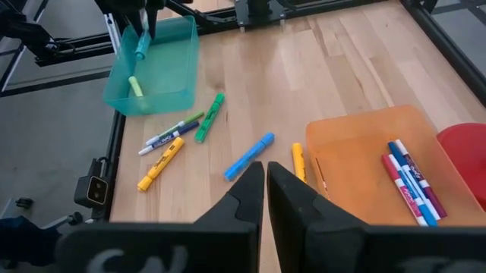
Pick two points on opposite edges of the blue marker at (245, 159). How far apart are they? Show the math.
Real span ≈ 12.1 cm
Opposite edges: (226, 178), (273, 134)
Span in the image = √((273 − 226)² + (178 − 134)²) = 64 px
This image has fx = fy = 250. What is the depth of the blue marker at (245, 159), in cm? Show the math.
Distance = focal length × real span / span in the image = 250 × 12.1 / 64 = 47.3 cm
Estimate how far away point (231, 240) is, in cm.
3.4
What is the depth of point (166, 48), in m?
0.672
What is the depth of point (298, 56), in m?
0.587
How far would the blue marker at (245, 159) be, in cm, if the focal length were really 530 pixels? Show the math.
Distance = focal length × real span / span in the image = 530 × 12.1 / 64 = 100.2 cm
